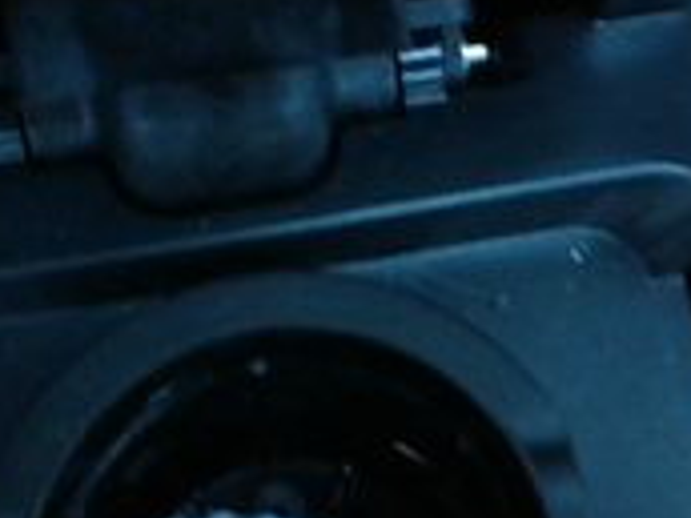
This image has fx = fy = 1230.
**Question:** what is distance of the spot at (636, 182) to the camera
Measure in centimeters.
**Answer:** 12.7 cm.

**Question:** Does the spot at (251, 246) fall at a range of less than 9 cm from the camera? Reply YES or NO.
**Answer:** NO.

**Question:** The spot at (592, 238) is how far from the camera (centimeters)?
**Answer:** 13.2 cm.

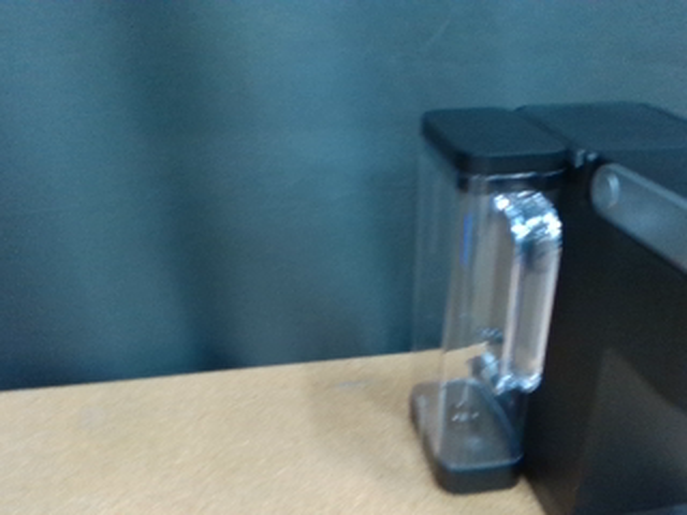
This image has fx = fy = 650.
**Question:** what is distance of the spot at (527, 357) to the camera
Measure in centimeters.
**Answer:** 45.5 cm.

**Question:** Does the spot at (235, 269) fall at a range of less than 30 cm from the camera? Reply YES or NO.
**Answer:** NO.

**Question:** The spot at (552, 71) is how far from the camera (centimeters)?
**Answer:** 63.5 cm.

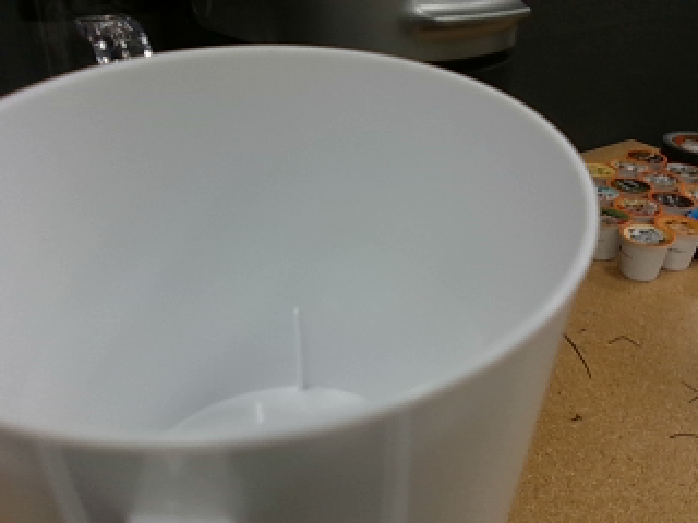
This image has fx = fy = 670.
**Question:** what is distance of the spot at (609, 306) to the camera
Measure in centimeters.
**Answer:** 62.5 cm.

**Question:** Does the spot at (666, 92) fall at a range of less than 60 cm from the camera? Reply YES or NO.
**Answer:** NO.

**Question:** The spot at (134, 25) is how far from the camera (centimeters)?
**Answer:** 34.8 cm.

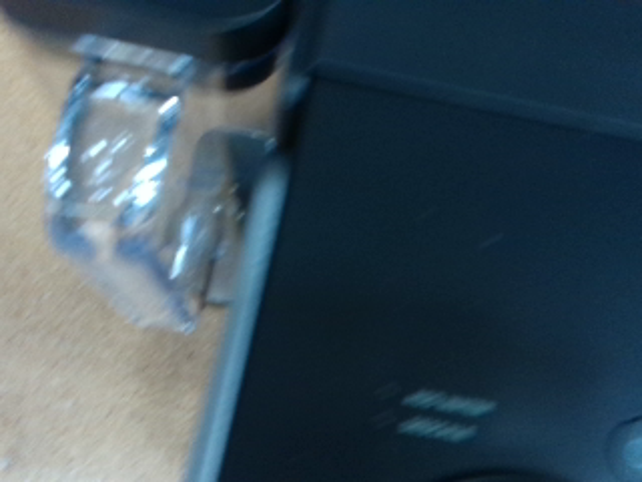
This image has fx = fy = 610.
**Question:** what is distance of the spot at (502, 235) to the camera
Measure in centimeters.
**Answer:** 12.5 cm.

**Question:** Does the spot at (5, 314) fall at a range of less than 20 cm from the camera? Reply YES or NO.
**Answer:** NO.

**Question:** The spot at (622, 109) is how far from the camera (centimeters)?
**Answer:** 13.7 cm.

